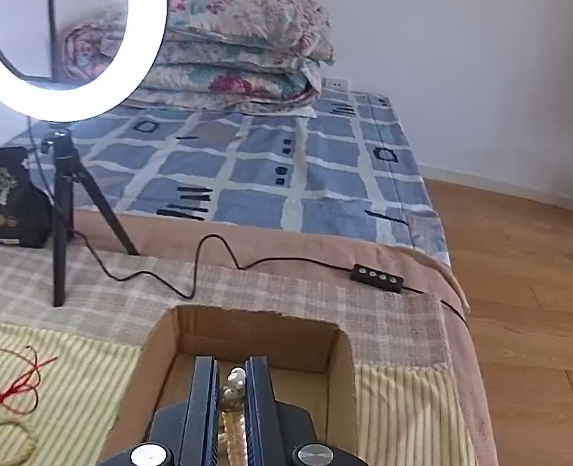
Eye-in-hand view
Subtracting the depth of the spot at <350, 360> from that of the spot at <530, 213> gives 1.2m.
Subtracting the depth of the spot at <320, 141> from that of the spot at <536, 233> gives 0.4m.
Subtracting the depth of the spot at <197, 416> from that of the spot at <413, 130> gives 1.5m.
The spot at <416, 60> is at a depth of 1.5m.
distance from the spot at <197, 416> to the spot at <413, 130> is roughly 1.7m
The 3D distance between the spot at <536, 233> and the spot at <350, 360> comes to 1.4m.
